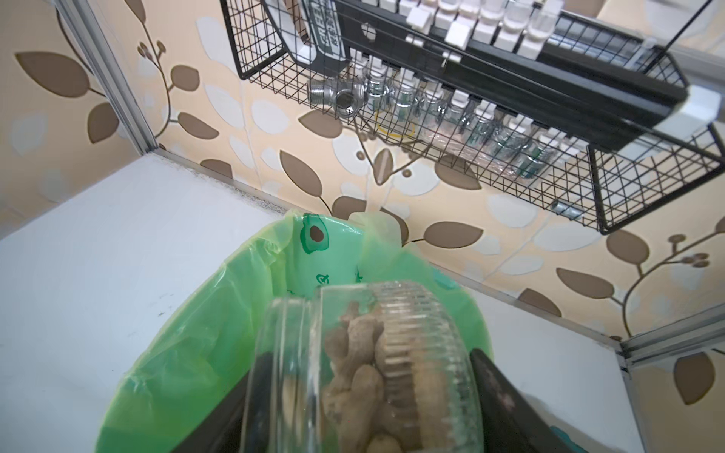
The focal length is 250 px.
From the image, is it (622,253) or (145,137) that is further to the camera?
(145,137)

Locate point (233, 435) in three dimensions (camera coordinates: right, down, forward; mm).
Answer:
(-35, 51, 65)

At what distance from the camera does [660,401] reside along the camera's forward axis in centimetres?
43.0

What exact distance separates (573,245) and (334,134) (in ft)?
1.476

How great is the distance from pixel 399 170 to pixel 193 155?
509mm

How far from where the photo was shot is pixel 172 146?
624 millimetres

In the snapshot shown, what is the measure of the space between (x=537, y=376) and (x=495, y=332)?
3.42 inches

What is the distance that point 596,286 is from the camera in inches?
18.64

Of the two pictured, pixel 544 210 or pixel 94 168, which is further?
pixel 94 168

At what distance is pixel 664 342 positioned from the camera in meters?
0.460

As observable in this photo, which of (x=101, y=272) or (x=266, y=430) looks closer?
(x=266, y=430)

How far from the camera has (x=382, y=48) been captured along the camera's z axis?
0.192 meters

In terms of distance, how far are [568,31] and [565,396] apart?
50.8 centimetres

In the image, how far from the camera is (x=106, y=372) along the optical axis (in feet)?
1.155

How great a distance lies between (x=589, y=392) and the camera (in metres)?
0.445

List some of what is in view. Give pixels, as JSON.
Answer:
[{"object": "squat clear jar", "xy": [364, 372]}]

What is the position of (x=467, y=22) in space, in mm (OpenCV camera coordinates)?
(61, -116, 157)

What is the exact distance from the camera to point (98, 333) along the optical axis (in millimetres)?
379
